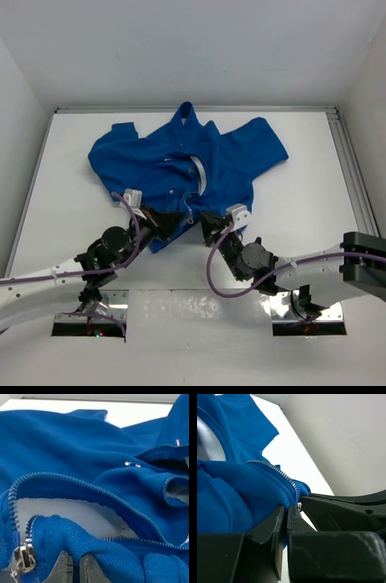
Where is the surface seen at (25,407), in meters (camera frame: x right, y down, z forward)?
(-0.171, -0.199, 0.793)

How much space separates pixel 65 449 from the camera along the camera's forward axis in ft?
1.637

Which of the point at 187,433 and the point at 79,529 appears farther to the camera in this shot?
the point at 187,433

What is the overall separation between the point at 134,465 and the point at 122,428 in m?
0.150

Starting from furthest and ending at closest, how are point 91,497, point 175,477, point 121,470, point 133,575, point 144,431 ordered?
point 144,431 → point 121,470 → point 175,477 → point 91,497 → point 133,575

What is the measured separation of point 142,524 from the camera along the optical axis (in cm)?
23.9

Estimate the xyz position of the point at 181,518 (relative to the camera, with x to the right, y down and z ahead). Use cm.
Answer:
(11.0, 3.8, 40.2)

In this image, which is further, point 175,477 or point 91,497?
point 175,477

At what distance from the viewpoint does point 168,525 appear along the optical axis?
0.396 metres

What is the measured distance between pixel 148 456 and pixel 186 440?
7.5cm

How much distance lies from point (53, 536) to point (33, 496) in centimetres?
3.7

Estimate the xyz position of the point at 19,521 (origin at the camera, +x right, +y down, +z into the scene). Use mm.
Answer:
(-40, 18, 167)

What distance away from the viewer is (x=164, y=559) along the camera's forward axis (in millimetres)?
154

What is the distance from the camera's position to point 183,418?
0.523 metres

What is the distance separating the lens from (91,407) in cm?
71.4

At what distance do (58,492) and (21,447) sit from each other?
0.343 m

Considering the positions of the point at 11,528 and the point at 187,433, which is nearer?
the point at 11,528

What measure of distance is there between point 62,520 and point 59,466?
34.7cm

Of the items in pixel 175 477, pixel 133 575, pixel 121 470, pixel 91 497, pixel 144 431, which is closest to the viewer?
pixel 133 575

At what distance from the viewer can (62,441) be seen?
0.503 metres

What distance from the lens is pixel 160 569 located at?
0.147 metres

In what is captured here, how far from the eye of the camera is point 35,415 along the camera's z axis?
530 mm

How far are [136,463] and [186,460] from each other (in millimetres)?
75
